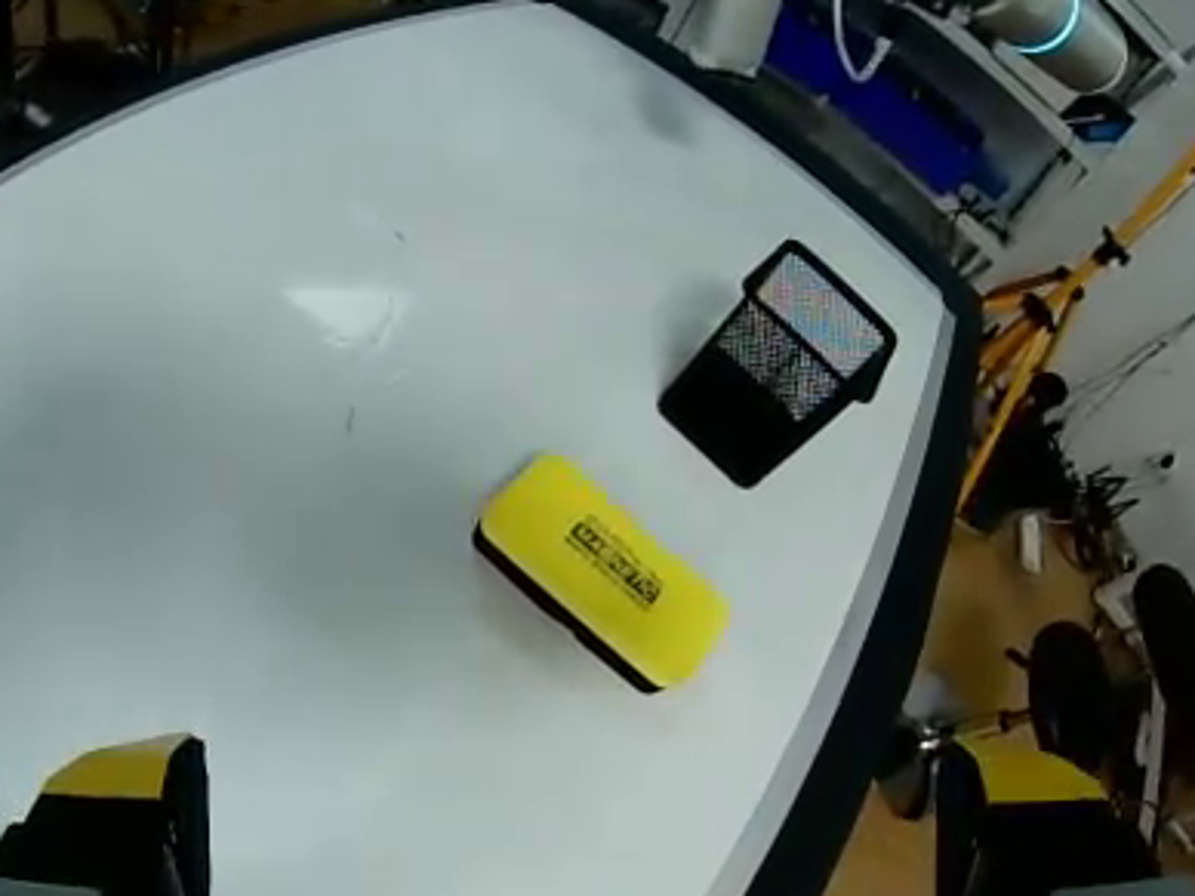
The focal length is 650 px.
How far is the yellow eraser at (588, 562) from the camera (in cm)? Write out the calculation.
True size ≈ 11.0 cm
Endpoints: (504, 489), (701, 661)
Size in pixels = √((701 − 504)² + (661 − 489)²) = 262 px
Distance from the camera = focal length × true size ÷ size in pixels = 650 × 11.0 ÷ 262 = 27.3 cm
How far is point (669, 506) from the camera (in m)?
0.33
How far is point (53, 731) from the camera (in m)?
0.17
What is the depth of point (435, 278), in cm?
34.3
